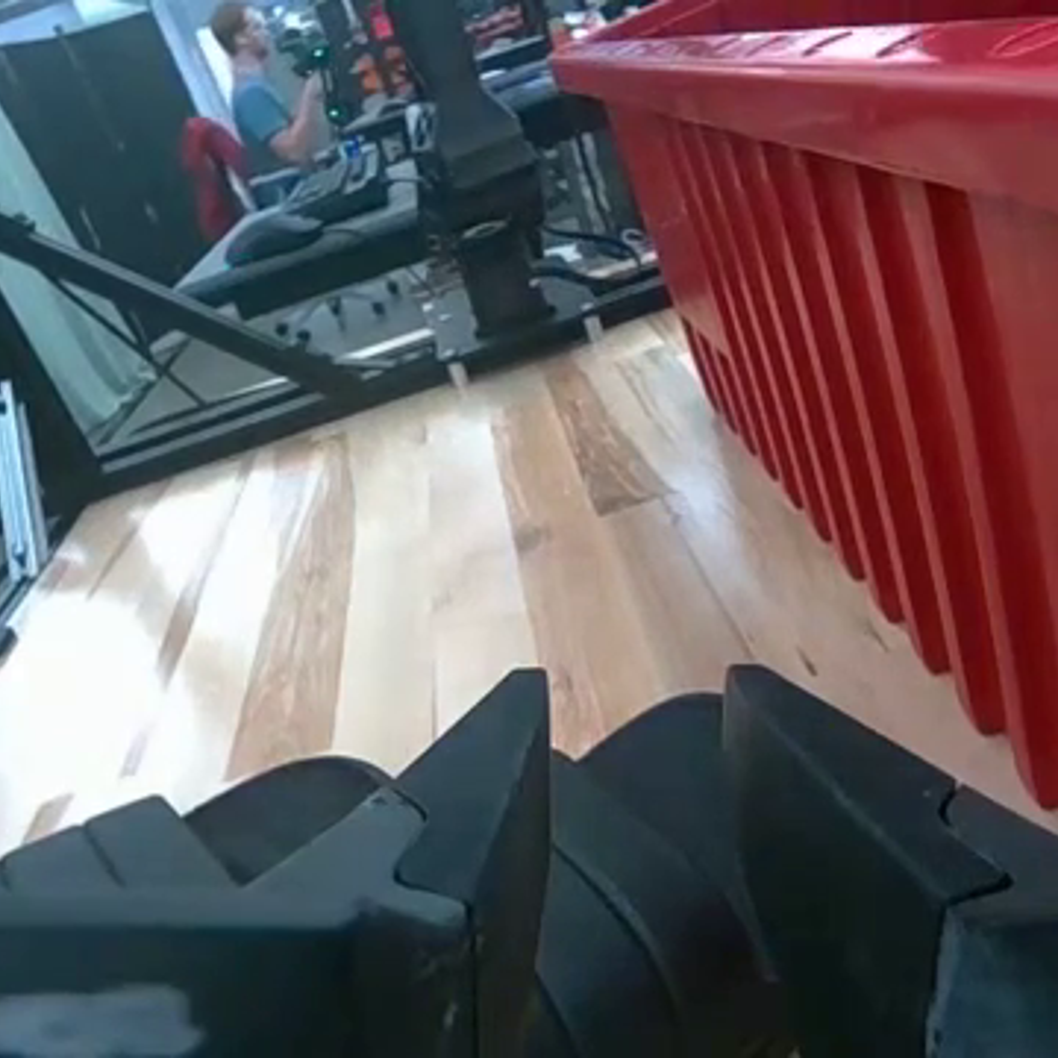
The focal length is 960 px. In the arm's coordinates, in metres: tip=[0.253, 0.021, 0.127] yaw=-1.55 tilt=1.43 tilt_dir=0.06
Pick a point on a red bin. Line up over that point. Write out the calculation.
Red bin: pixel (1053, 486)
Spot straight below the gripper: below the image
Offset right in the image ≈ 0.082 m
Offset up in the image ≈ 0.080 m
Image right, in the arm's axes = (cos(yaw), sin(yaw)) = (cos(-1.55), sin(-1.55)) = (0.021, -1.000)
Image up, in the arm's axes = (-sin(yaw), cos(yaw)) = (1.000, 0.021)
Move = offset right × image right + offset up × image up = 0.082 × (0.021, -1.000) + 0.080 × (1.000, 0.021) = (0.082, -0.080) m
Target = tip + move = (0.253, 0.021) + (0.082, -0.080) = (0.335, -0.059) m
Length of the move = √(0.082² + (-0.080)²) = 0.115 m
Lined up before the move (within 0.02 m)? 0.115 ≥ 0.02, so no
